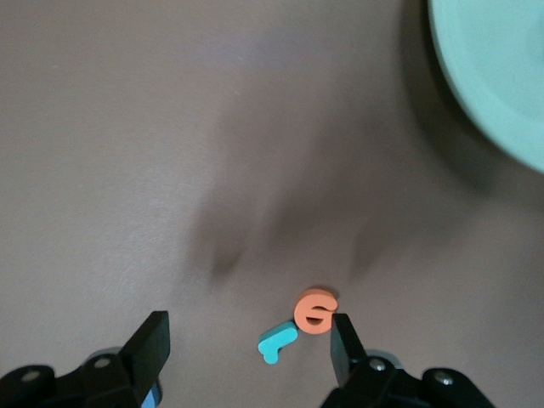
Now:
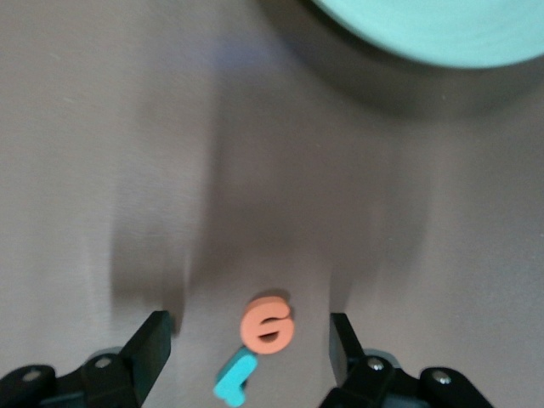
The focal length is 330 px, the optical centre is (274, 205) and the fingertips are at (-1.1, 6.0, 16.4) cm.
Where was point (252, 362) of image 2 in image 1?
[293, 335]
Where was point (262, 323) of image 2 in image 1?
[312, 308]
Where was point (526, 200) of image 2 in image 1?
out of view
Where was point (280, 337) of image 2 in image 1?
[322, 323]
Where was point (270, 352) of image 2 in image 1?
[310, 332]
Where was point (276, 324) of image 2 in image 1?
[323, 313]
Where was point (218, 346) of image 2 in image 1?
[271, 314]
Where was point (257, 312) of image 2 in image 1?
[312, 299]
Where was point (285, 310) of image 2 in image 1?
[333, 305]
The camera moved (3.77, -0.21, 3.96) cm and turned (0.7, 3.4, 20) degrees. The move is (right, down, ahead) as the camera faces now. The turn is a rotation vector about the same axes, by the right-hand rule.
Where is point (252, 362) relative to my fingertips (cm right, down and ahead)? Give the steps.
Match in image 1: (293, 335)
Lens distortion: small
With the camera's turn undone = (293, 335) rotated by (-0.7, -3.4, -20) degrees = (318, 328)
Parallax in x = 318 - 252 = 66 px
Pixels from centre = 318 - 274 = 44 px
Depth = (focal length · move right - pixels from centre · move ahead) / parallax = (330 · 3.77 - 44 · 3.96) / 66 = (1244.1 - 174.24) / 66 = 1069.86 / 66 = 16.2 cm
Right of the camera = (x - centre x) · depth / focal length = (252 - 274) · 16.2 / 330 = -1.1 cm
Down from the camera = (y - centre y) · depth / focal length = (362 - 205) · 16.2 / 330 = 7.7 cm
Offset = (right, down, depth) - fingertips = (-1.1, 7.7, 16.2) - (-1.1, 6.0, 16.4) = (0.0, 1.7, -0.2) cm
Would the fingertips close on that exact spot? maybe
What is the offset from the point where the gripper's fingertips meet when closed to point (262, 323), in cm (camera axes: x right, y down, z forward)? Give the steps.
Match in image 1: (312, 308)
Lens distortion: small
With the camera's turn undone = (312, 308) rotated by (-0.7, -3.4, -20) degrees = (326, 296)
Parallax in x = 326 - 262 = 64 px
Pixels from centre = 326 - 274 = 52 px
Depth = (focal length · move right - pixels from centre · move ahead) / parallax = (330 · 3.77 - 52 · 3.96) / 64 = (1244.1 - 205.92) / 64 = 1038.18 / 64 = 16.2 cm
Right of the camera = (x - centre x) · depth / focal length = (262 - 274) · 16.2 / 330 = -0.6 cm
Down from the camera = (y - centre y) · depth / focal length = (323 - 205) · 16.2 / 330 = 5.8 cm
Offset = (right, down, depth) - fingertips = (-0.6, 5.8, 16.2) - (-1.1, 6.0, 16.4) = (0.5, -0.2, -0.2) cm
Would the fingertips close on that exact spot? yes
